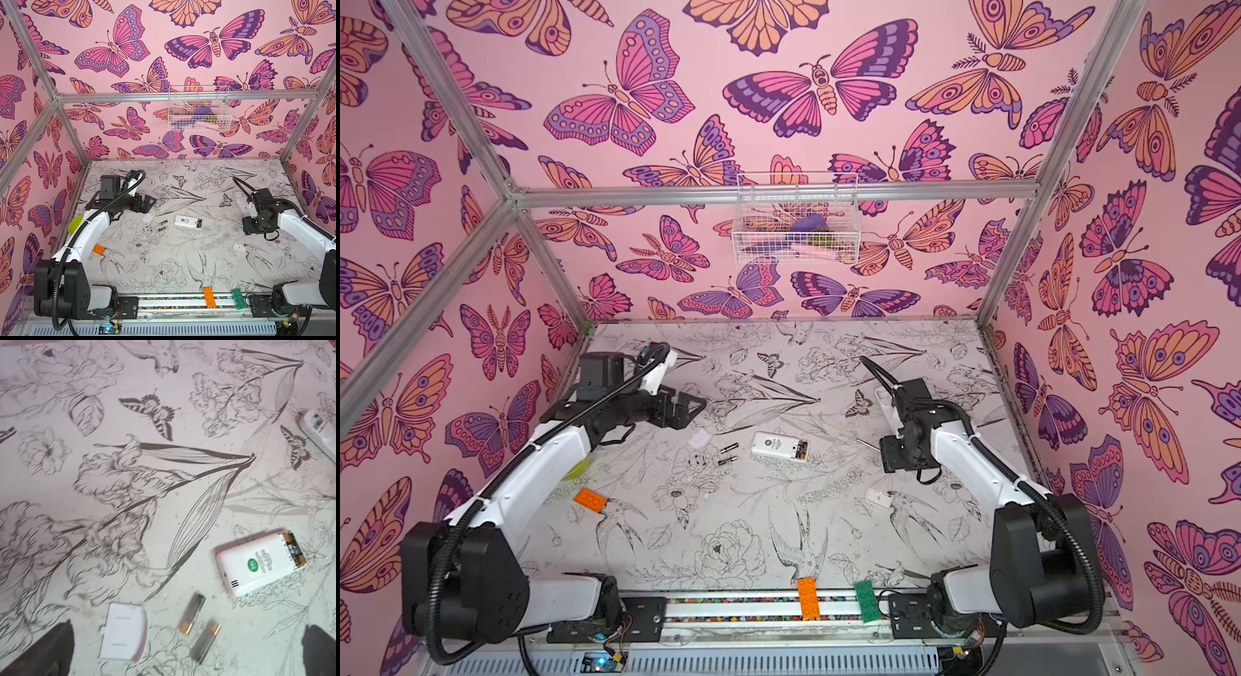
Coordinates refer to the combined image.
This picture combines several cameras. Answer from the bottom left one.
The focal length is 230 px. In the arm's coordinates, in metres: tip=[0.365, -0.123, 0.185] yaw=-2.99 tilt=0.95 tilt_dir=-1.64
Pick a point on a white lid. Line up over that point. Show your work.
White lid: at (123, 637)
Spot straight below the gripper: (135, 634)
Offset right in the image ≈ -0.012 m
Offset up in the image ≈ -0.003 m
Image right, in the arm's axes = (cos(yaw), sin(yaw)) = (cos(-2.99), sin(-2.99)) = (-0.989, -0.151)
Image up, in the arm's axes = (-sin(yaw), cos(yaw)) = (0.151, -0.989)
Move = offset right * image right + offset up * image up = -0.012 * (-0.989, -0.151) + (-0.003) * (0.151, -0.989) = (0.011, 0.005) m
Goal = tip + move = (0.365, -0.123) + (0.011, 0.005) = (0.376, -0.118) m
Length of the move = sqrt(0.011^2 + 0.005^2) = 0.012 m
Lined up before moving (within 0.02 m)? 0.012 < 0.02, so yes
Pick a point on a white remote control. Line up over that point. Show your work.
White remote control: at (254, 566)
Spot straight below the gripper: (135, 634)
Offset right in the image ≈ 0.140 m
Offset up in the image ≈ 0.069 m
Image right, in the arm's axes = (cos(yaw), sin(yaw)) = (cos(-2.99), sin(-2.99)) = (-0.989, -0.151)
Image up, in the arm's axes = (-sin(yaw), cos(yaw)) = (0.151, -0.989)
Move = offset right * image right + offset up * image up = 0.140 * (-0.989, -0.151) + 0.069 * (0.151, -0.989) = (-0.128, -0.089) m
Goal = tip + move = (0.365, -0.123) + (-0.128, -0.089) = (0.237, -0.212) m
Length of the move = sqrt((-0.128)^2 + (-0.089)^2) = 0.156 m
Lined up before moving (within 0.02 m)? 0.156 >= 0.02, so no
